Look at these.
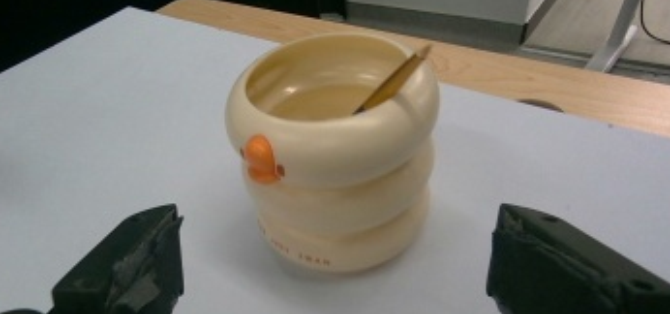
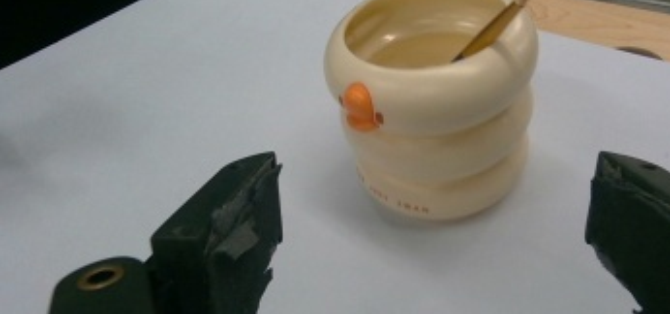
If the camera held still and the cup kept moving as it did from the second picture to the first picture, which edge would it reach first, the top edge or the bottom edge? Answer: the bottom edge
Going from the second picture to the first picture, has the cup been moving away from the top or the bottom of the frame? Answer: the top
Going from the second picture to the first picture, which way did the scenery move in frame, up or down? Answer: down
